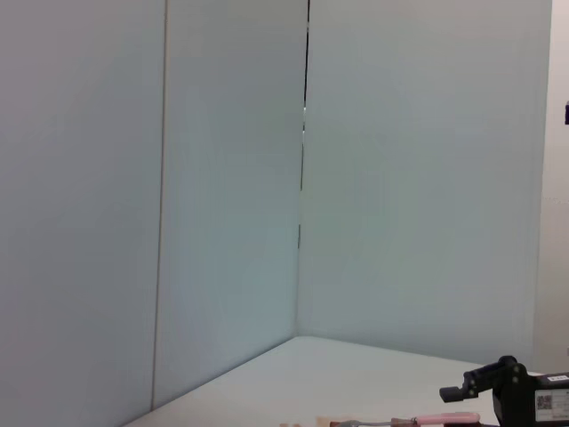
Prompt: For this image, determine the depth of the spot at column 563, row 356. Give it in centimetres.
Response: 232.5 centimeters

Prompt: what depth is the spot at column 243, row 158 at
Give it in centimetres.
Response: 78.7 centimeters

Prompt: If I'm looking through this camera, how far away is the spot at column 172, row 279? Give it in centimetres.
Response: 65.1 centimeters

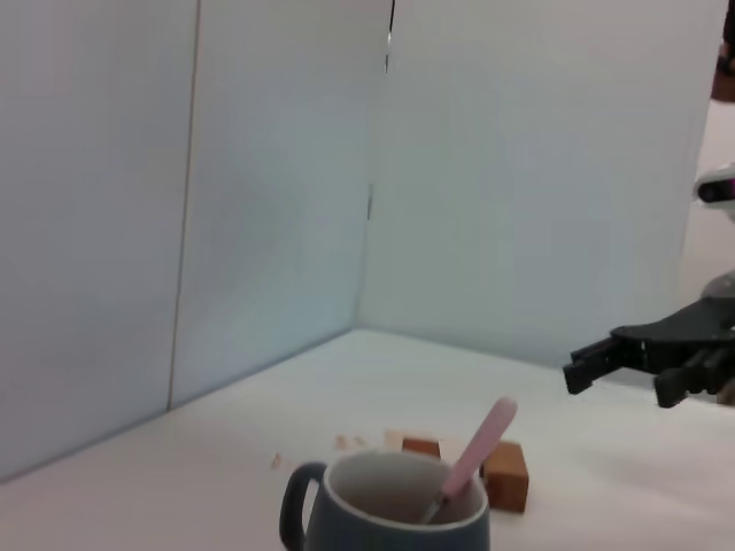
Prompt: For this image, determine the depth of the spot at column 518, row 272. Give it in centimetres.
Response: 91.3 centimeters

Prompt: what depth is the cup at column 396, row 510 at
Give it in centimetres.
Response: 35.2 centimeters

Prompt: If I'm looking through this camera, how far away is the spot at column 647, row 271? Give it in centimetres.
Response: 86.5 centimeters

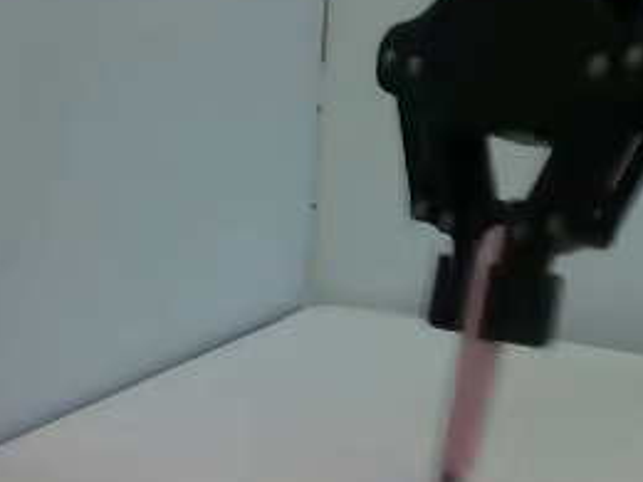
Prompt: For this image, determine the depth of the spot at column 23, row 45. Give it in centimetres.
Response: 67.3 centimeters

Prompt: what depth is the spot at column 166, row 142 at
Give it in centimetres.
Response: 80.5 centimeters

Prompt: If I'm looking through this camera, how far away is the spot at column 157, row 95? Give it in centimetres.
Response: 78.6 centimeters

